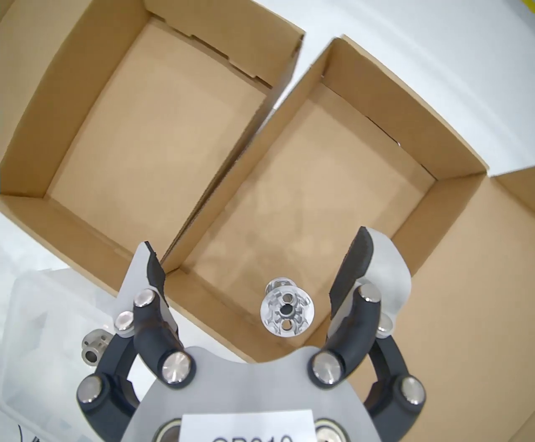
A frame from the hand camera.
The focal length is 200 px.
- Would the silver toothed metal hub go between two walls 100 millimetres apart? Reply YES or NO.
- YES.
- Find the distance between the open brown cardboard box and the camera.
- Its depth is about 264 millimetres.
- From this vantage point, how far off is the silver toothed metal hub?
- About 215 millimetres.
